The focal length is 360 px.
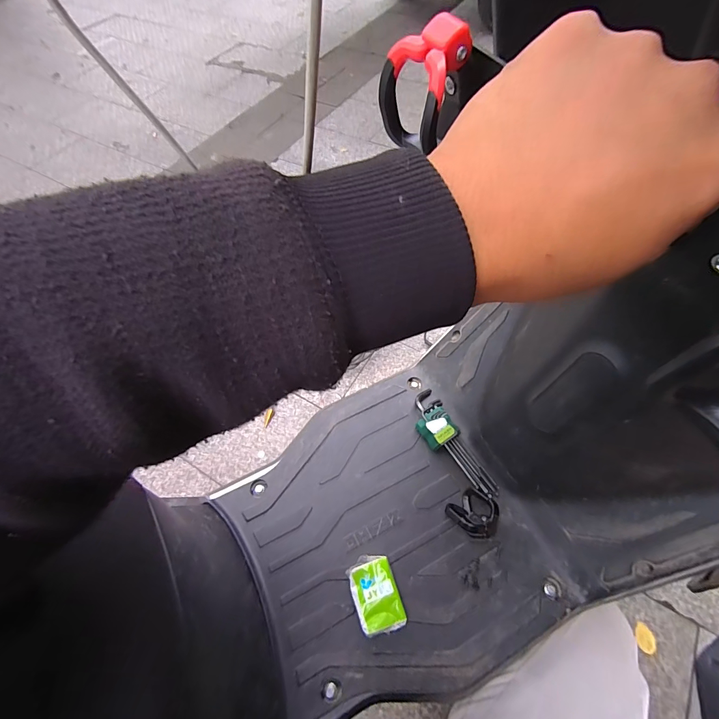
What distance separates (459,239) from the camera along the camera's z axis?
0.123 meters

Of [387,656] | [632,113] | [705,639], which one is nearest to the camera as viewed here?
[632,113]

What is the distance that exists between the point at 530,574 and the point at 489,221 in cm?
53.3

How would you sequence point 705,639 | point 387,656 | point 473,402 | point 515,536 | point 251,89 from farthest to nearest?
point 251,89 > point 705,639 > point 473,402 > point 515,536 > point 387,656

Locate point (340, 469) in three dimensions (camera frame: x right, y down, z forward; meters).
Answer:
(-0.030, 0.171, 0.567)

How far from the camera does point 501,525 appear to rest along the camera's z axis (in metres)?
0.523

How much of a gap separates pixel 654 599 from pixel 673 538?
520 millimetres

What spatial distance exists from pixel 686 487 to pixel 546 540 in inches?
7.13

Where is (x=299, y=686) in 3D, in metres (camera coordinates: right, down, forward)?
(-0.071, 0.385, 0.427)

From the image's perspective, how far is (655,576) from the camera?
432 mm

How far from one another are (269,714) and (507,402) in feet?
1.500

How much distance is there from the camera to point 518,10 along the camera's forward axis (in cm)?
62.1

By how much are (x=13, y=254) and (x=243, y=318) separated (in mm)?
52

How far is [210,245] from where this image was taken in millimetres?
97

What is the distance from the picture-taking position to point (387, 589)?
46.2 centimetres

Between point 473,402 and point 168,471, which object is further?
point 168,471

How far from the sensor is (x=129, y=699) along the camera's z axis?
18.0cm

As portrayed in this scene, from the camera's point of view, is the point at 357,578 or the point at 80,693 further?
the point at 357,578

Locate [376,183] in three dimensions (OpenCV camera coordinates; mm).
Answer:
(6, -59, 121)

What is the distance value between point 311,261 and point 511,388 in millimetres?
449

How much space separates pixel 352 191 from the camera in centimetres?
11.9

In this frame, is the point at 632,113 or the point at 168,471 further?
the point at 168,471

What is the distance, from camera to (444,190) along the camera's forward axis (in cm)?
12.2
